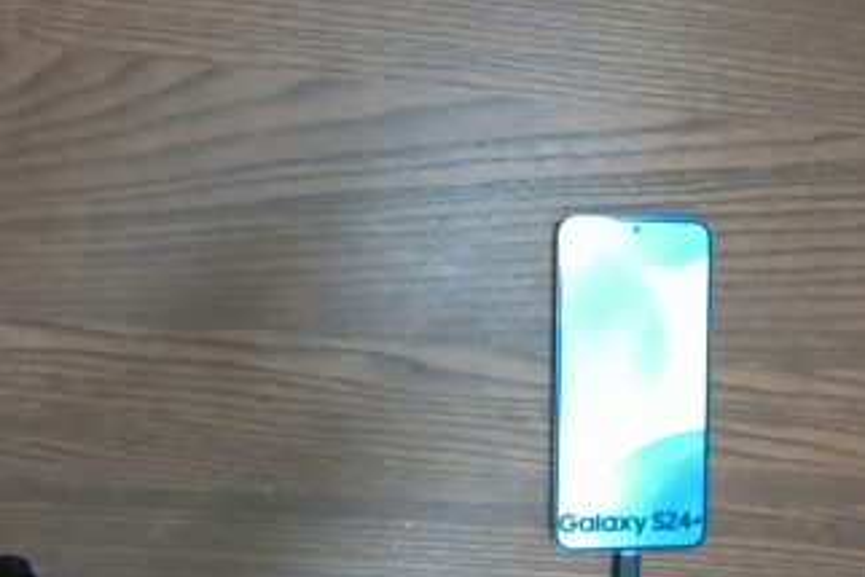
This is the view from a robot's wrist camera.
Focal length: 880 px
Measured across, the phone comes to 7 cm.
